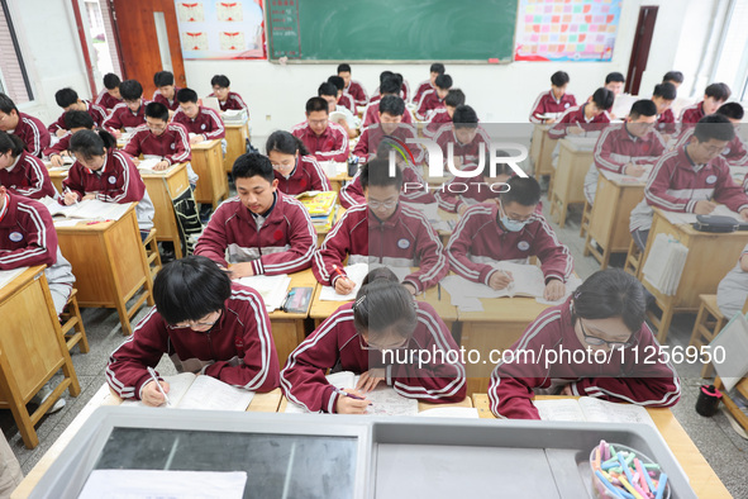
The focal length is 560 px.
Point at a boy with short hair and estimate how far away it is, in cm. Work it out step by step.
Position in the image: (198, 334)
Endpoints: (109, 357), (267, 317)
Size in pixels = √((267 - 109)² + (357 - 317)²) = 163 px
Physical size ≈ 47.1 cm
Depth = focal length · physical size / size in pixels = 560 · 47.1 / 163 = 161.8 cm
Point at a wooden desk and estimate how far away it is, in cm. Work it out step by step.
Position in the image: (109, 265)
Endpoints: (84, 222), (132, 332)
Size in pixels = √((132 - 84)² + (332 - 222)²) = 120 px
Physical size ≈ 57.8 cm
Depth = focal length · physical size / size in pixels = 560 · 57.8 / 120 = 269.7 cm
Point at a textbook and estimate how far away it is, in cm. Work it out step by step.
Position in the image: (201, 394)
Endpoints: (123, 402), (253, 397)
Size in pixels = √((253 - 123)² + (402 - 397)²) = 130 px
Physical size ≈ 35.4 cm
Depth = focal length · physical size / size in pixels = 560 · 35.4 / 130 = 152.5 cm
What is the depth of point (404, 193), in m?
0.992
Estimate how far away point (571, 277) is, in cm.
100.7
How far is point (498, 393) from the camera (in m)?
1.391
